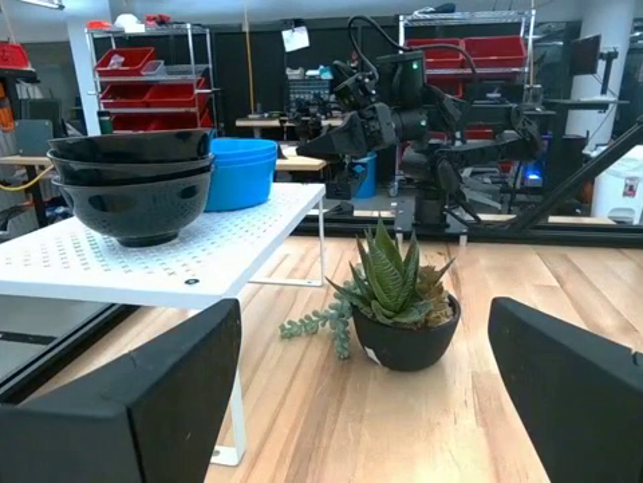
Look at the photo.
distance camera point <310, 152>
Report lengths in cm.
62.3
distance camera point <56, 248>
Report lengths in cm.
34.8
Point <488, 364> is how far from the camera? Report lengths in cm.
41.8
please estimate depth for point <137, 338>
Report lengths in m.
0.505
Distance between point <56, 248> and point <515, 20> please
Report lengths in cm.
464.0
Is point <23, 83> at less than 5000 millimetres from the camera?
yes
